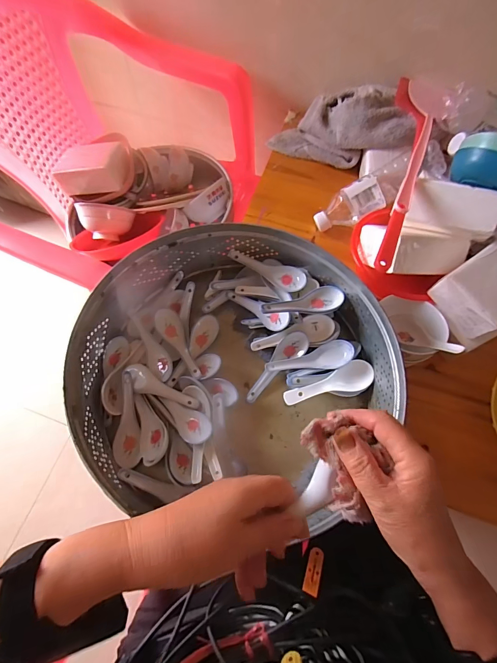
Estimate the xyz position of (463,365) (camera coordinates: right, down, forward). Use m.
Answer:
(0.324, 0.052, 0.516)

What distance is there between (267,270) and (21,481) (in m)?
1.028

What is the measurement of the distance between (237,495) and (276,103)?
0.861m

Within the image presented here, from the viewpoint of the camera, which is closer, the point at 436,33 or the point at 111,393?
the point at 111,393

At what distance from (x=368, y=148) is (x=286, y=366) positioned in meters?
0.414

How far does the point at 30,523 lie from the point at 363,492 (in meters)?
1.004

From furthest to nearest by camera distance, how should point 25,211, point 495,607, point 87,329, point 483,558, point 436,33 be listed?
point 483,558 → point 25,211 → point 436,33 → point 87,329 → point 495,607

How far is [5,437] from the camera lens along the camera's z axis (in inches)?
43.79

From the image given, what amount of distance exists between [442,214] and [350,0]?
458 millimetres

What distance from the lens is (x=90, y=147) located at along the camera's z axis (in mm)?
682

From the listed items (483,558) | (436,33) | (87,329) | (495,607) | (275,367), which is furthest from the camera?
(483,558)

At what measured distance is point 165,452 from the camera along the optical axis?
444 millimetres

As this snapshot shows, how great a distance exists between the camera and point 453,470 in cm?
52.2

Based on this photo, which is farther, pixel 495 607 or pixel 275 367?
pixel 275 367

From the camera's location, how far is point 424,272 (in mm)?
495

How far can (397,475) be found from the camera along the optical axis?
0.895 ft

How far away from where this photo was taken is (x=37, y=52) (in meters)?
0.641

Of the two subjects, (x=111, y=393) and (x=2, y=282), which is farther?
(x=2, y=282)

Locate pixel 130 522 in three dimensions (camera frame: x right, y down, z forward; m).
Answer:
(-0.084, 0.136, 0.244)

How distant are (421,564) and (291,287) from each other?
36.2 centimetres

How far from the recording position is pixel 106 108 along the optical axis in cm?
84.3

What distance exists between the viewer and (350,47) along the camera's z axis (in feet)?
2.155

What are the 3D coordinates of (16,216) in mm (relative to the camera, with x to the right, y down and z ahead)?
(-883, -439, 1303)
